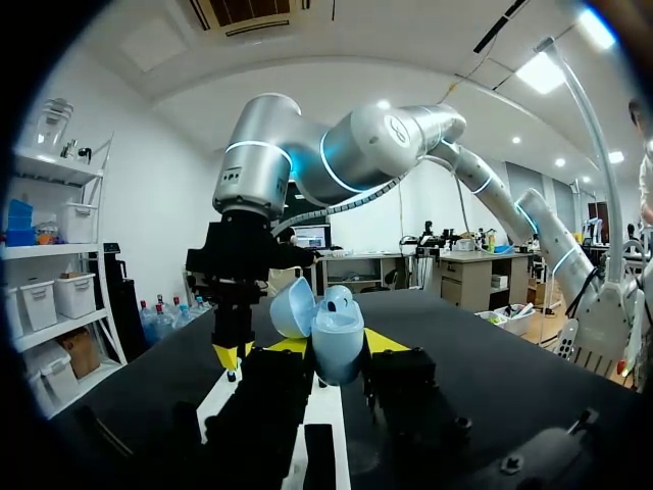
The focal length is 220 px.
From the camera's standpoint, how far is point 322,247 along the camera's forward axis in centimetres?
261.8

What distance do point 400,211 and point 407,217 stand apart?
5.22 inches

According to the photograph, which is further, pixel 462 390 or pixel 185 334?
pixel 185 334

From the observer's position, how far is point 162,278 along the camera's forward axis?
1.734 metres

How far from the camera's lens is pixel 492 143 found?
2.361 meters

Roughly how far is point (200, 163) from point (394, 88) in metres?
2.668

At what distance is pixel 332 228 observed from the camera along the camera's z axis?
290.4 cm

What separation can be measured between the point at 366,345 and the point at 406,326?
35.0cm

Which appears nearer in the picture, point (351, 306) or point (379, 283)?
point (351, 306)

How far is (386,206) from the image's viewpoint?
2913 mm

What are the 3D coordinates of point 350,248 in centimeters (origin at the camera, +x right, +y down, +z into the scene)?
(18.6, -1.0, 288.3)

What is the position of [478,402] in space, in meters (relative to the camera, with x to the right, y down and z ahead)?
(0.156, 0.169, 0.152)

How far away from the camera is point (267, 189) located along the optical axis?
0.757 ft

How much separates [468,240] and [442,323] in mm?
2419

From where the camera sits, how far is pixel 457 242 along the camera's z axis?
238.5 cm

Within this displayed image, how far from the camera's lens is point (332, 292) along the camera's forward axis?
0.365 feet

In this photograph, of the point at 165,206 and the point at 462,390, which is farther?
the point at 165,206

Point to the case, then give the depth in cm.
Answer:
(337, 338), 9.2 cm
